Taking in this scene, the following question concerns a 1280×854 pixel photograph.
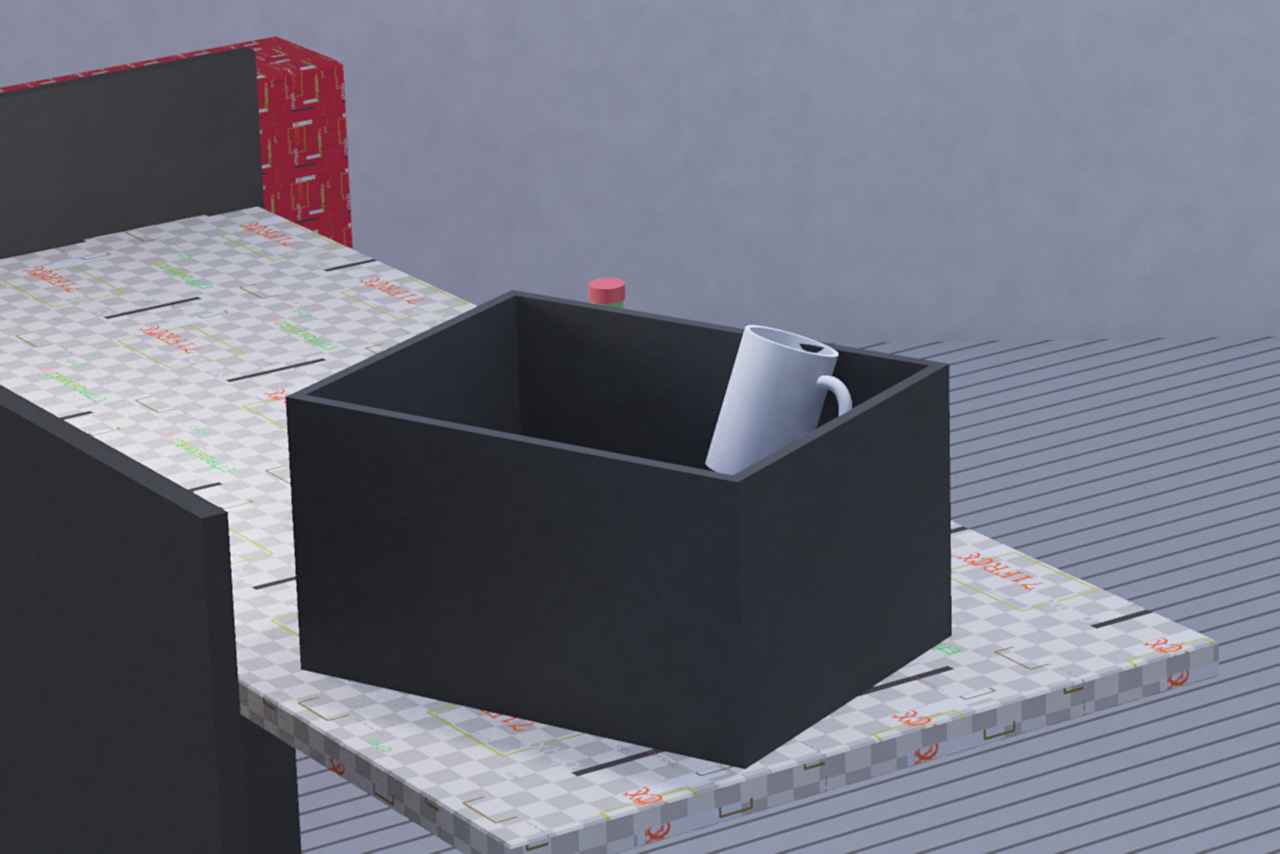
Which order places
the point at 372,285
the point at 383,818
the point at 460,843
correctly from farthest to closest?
the point at 383,818 → the point at 372,285 → the point at 460,843

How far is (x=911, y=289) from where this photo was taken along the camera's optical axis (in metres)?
7.286

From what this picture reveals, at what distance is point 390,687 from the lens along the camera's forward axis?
372.7 centimetres

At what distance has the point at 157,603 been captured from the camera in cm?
330.6

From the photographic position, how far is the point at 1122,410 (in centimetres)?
698.9

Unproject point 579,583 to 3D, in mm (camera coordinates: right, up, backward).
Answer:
(-44, -114, -3597)

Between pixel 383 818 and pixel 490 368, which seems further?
pixel 383 818

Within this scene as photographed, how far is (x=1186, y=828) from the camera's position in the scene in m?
5.606

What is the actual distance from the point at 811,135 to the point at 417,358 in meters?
3.442

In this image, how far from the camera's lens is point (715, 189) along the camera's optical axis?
285.42 inches

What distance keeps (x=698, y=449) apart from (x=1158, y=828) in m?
1.876

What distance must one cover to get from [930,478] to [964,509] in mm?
2903

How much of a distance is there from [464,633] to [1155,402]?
3.461 m

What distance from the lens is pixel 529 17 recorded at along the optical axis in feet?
23.548

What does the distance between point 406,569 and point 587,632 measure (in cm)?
16.3

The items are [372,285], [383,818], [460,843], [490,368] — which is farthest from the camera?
[383,818]

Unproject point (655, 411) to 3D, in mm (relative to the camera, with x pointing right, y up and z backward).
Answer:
(12, 12, -3879)

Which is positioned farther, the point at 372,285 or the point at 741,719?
the point at 372,285

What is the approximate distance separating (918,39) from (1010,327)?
0.459m

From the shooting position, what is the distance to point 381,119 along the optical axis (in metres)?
7.238

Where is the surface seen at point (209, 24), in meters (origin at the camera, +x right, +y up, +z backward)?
(-0.627, 0.586, -7.203)

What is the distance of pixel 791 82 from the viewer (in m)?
7.191

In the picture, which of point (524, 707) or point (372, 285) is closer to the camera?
point (524, 707)
